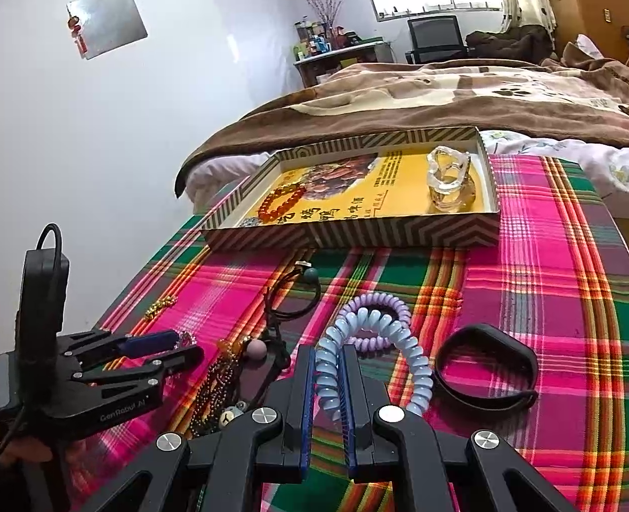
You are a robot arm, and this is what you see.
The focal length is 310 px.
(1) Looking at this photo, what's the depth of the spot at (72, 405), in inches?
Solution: I'd estimate 4.7 in.
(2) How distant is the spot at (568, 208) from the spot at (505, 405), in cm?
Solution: That's roughly 23.3 cm.
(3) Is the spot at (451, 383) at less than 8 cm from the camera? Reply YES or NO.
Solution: NO
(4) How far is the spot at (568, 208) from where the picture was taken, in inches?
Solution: The spot at (568, 208) sits about 9.2 in away.
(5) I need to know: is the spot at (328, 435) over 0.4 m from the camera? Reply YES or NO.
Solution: NO
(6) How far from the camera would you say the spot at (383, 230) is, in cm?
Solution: It's roughly 26.1 cm from the lens.
